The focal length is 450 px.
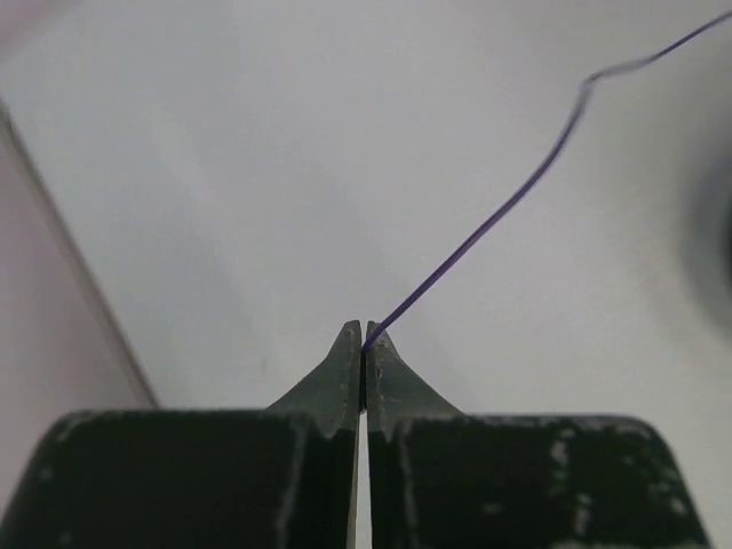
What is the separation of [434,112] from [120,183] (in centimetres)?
28.1

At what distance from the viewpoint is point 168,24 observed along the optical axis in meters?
0.386

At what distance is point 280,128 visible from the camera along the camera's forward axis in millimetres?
371

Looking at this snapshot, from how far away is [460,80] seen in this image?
1.137 ft

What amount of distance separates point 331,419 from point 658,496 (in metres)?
0.050

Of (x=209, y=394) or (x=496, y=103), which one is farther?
(x=209, y=394)

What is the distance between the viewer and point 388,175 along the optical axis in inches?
14.08

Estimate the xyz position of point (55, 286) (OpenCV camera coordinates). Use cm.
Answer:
(-30.4, 1.5, 43.0)

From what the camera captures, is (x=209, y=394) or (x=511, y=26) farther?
(x=209, y=394)

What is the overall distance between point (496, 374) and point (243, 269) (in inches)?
8.86

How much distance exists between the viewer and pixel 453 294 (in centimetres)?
35.2

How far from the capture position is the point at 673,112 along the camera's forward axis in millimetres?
323

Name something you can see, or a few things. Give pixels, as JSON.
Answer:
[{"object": "purple-looking wire", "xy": [480, 229]}]

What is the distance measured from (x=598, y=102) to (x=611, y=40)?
45mm

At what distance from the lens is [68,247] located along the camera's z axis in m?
0.438

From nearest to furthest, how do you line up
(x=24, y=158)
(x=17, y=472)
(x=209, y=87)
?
(x=17, y=472)
(x=209, y=87)
(x=24, y=158)

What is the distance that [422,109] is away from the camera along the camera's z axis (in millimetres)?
352

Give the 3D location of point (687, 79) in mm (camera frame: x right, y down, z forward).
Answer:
(230, -138, 321)
